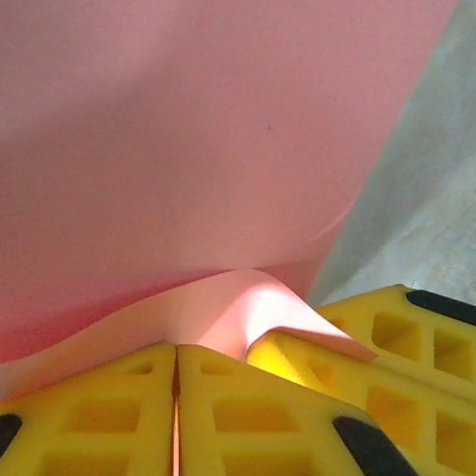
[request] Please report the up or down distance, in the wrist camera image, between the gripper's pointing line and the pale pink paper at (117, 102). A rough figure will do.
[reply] Estimate: 6 centimeters up.
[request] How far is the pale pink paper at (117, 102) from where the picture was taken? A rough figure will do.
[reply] That's 6 centimeters.
